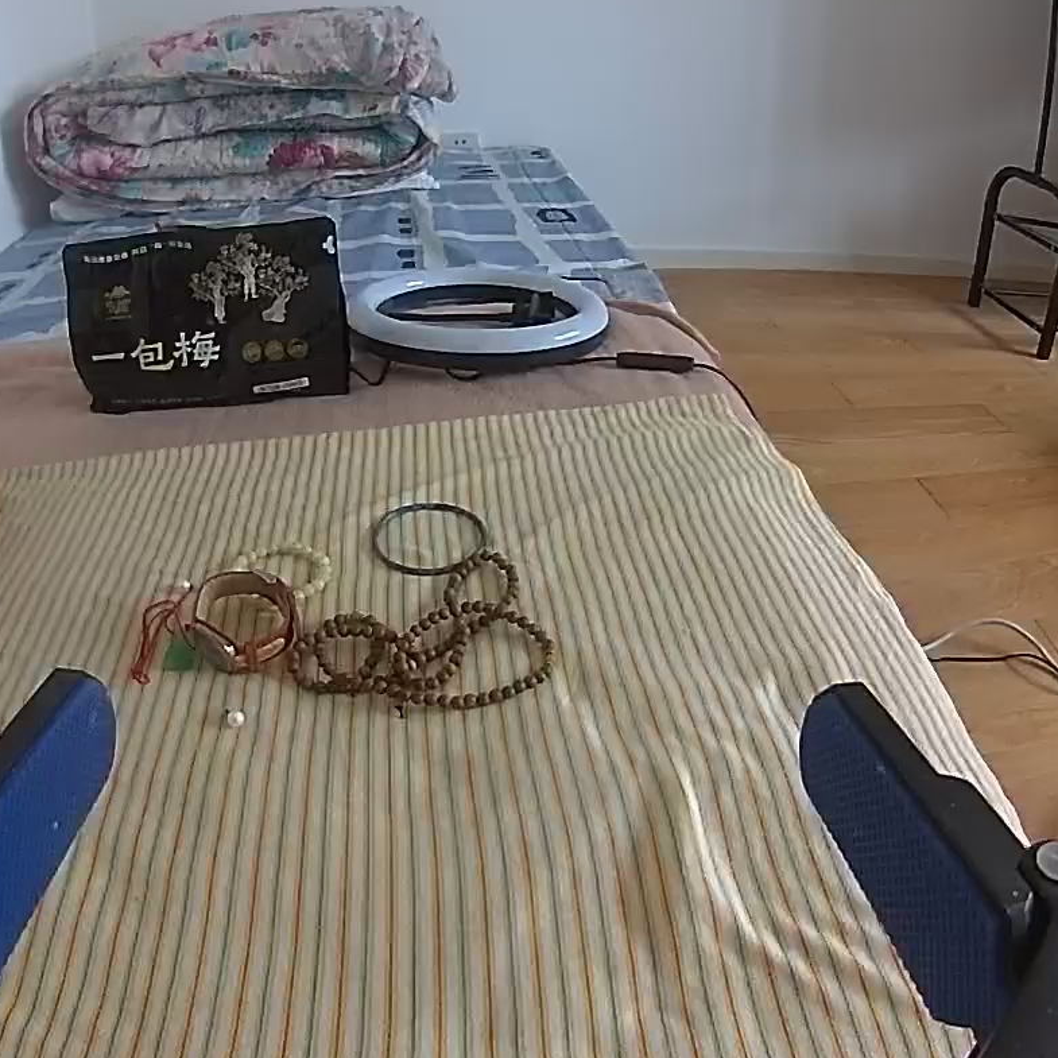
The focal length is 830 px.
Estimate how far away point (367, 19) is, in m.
1.257
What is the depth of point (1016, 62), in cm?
169.5
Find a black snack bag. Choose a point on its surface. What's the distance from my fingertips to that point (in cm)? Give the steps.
Where the fingertips would meet: pixel (457, 662), depth ~ 12.9 cm
Black snack bag: pixel (209, 316), depth ~ 66.2 cm
Ahead = object depth - fingertip depth = 66.2 - 12.9 = 53.3 cm
Right of the fingertips ~ -20.1 cm
Down from the fingertips ~ -13.5 cm
Straight-line distance = sqrt(ahead**2 + right**2 + down**2) = sqrt(53.3**2 + (-20.1)**2 + (-13.5)**2) = 58.5 cm
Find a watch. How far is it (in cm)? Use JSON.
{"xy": [243, 626], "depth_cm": 44.8}
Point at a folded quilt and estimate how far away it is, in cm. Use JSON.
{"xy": [243, 107], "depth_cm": 130.3}
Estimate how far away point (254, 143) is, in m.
1.337
